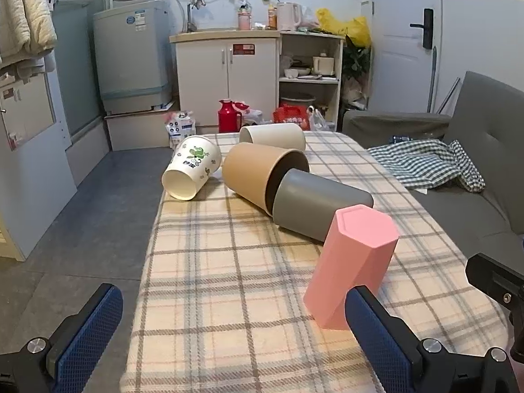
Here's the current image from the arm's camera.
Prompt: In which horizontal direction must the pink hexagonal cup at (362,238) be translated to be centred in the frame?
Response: Left

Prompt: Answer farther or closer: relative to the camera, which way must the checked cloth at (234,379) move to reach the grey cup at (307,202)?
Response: Farther

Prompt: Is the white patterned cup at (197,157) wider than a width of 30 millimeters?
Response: Yes

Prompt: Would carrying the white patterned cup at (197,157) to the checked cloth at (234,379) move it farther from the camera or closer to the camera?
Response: Closer

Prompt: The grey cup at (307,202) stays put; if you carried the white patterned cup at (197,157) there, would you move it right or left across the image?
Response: Right

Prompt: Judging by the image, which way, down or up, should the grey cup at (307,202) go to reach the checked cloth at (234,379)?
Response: Down

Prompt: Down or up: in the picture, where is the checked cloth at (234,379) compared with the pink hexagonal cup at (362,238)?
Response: Down

